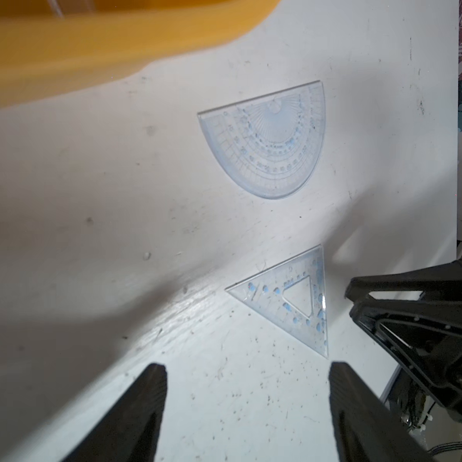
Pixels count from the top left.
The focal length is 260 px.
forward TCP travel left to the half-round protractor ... 9.3 centimeters
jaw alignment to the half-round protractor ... 0.9 centimeters right / 6.5 centimeters up
